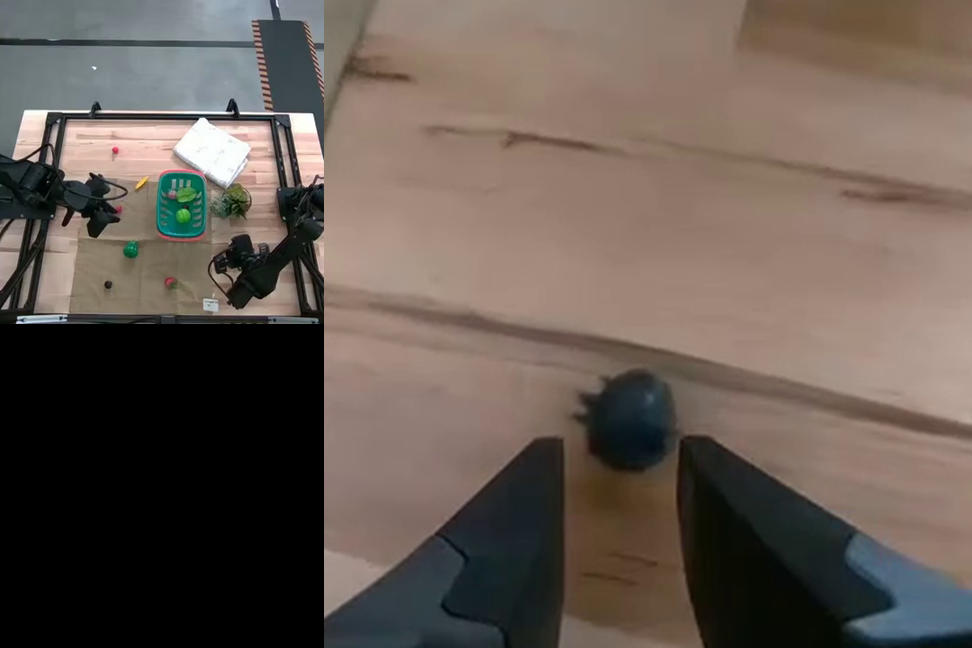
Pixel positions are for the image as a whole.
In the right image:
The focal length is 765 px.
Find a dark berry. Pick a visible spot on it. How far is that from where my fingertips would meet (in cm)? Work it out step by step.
Where the fingertips would meet: pixel (634, 466), depth ≈ 10.9 cm
Dark berry: pixel (632, 412), depth ≈ 11.7 cm
Forward = object depth - fingertip depth = 11.7 - 10.9 = 0.8 cm
Right of the fingertips ≈ 0.1 cm
Down from the fingertips ≈ -0.7 cm
Distance = sqrt(forward^2 + right^2 + down^2) = sqrt(0.8^2 + 0.1^2 + (-0.7)^2) = 1.1 cm
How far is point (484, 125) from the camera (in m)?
0.135
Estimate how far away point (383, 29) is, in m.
0.139
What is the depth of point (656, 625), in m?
0.117
